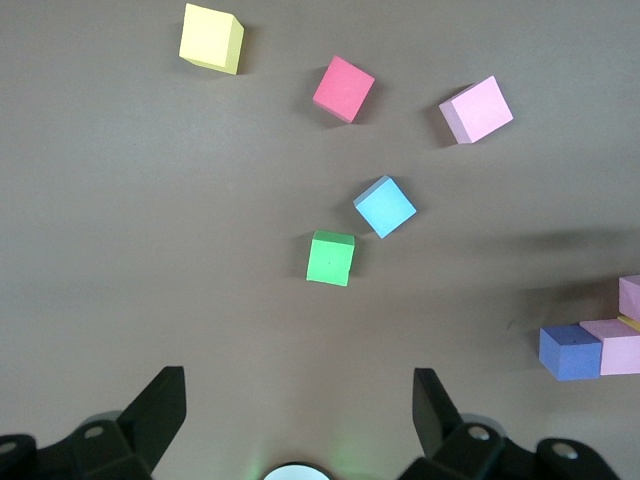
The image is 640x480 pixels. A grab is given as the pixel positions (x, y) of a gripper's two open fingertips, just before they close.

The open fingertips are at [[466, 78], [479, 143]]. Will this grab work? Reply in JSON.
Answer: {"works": true}

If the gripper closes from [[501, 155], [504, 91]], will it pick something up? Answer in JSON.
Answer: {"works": false, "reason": "slips"}

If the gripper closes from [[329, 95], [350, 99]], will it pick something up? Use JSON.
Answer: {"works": false, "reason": "too_narrow"}

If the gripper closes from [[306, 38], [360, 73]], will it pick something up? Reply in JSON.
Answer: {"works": false, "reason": "finger_hits_object"}

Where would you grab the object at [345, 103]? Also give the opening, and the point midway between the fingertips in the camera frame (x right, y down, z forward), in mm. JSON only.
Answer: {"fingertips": [[317, 77], [368, 106]], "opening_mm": 80, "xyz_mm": [27, -206, 523]}

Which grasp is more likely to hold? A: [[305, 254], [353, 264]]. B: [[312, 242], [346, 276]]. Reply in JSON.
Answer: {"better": "A", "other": "finger_hits_object"}

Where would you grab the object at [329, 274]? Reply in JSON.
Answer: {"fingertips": [[303, 251], [356, 260]]}

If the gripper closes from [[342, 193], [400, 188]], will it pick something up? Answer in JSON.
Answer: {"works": false, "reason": "slips"}

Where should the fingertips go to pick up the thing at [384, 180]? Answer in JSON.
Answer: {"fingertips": [[360, 223], [405, 187]]}

